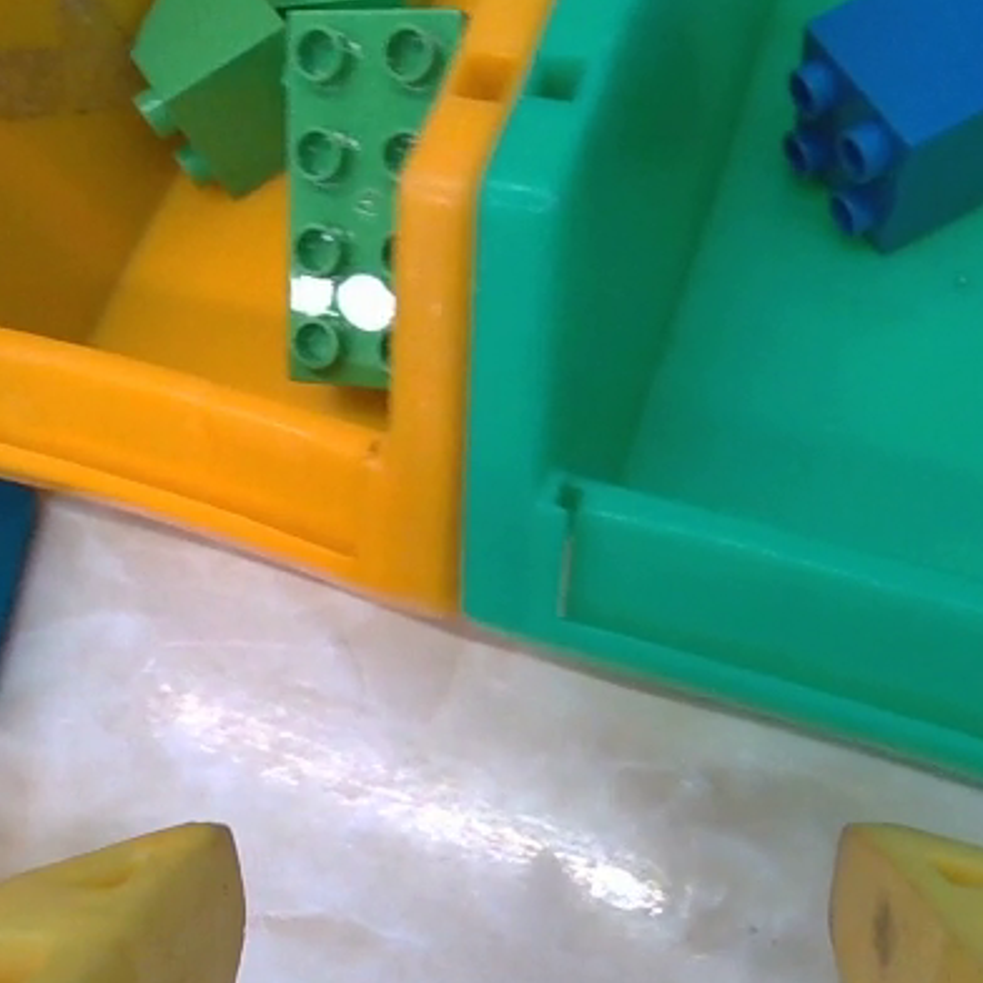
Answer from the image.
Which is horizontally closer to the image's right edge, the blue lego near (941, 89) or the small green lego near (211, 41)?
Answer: The blue lego
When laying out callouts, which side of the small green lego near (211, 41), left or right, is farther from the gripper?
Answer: Left
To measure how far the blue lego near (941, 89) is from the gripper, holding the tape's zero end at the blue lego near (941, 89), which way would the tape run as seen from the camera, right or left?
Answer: Left
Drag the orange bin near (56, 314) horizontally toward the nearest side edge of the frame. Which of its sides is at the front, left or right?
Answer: Left
